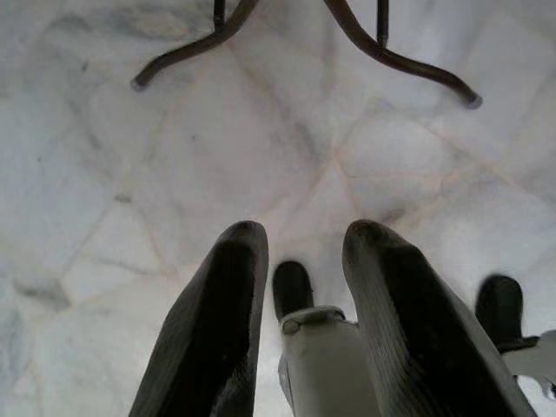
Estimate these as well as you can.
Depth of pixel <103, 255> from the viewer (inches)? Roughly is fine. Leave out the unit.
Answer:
27
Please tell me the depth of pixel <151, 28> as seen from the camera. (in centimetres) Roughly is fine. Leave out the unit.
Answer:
71
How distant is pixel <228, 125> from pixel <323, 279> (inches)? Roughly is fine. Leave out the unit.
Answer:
14
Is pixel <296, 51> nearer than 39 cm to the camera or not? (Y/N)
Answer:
N
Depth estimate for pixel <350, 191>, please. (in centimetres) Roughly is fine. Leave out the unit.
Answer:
67
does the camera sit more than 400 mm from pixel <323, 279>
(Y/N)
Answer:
Y
